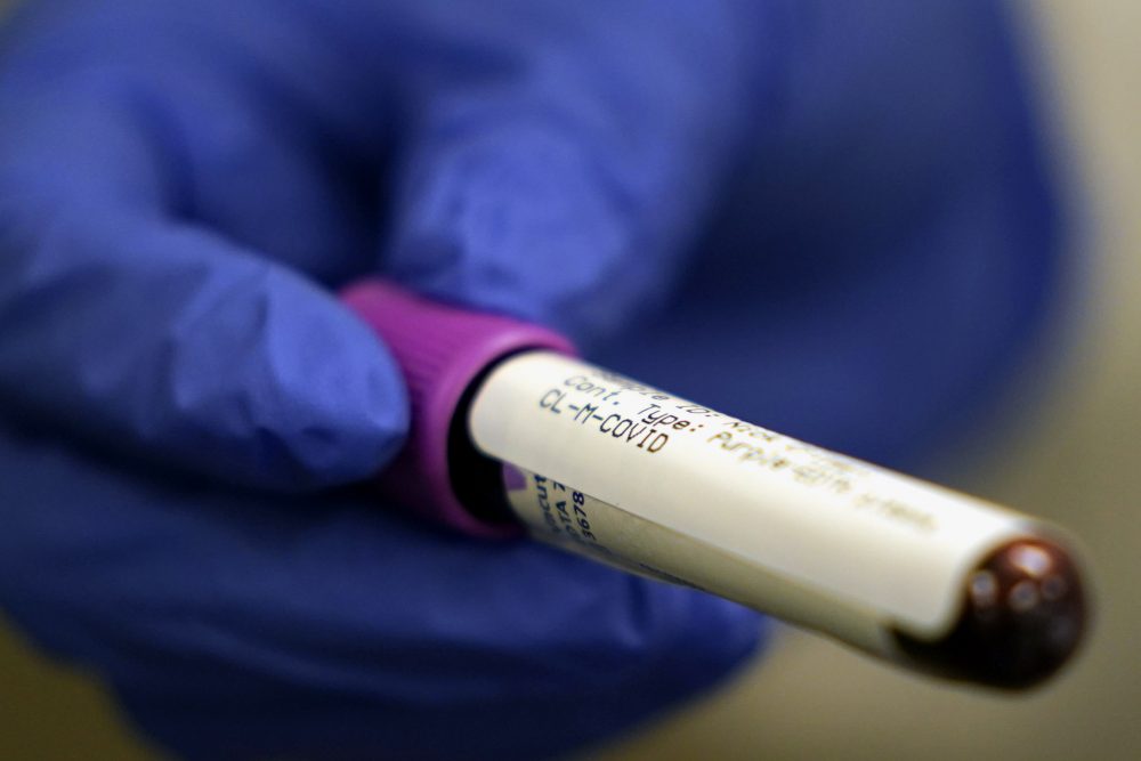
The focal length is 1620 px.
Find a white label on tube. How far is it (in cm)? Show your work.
Position in the image: (743, 488)
Opposite edges: (478, 393), (966, 571)
Apparent size = sqrt((966 - 478)^2 + (571 - 393)^2) = 519 px
Actual size ≈ 3.9 cm
Distance = focal length * actual size / apparent size = 1620 * 3.9 / 519 = 12.2 cm
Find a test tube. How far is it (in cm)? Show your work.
Position in the image: (720, 503)
Opposite edges: (344, 298), (1079, 634)
Apparent size = sqrt((1079 - 344)^2 + (634 - 298)^2) = 808 px
Actual size ≈ 6.2 cm
Distance = focal length * actual size / apparent size = 1620 * 6.2 / 808 = 12.4 cm
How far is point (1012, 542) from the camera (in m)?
0.11
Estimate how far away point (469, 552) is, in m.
0.17
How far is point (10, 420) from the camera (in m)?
0.18
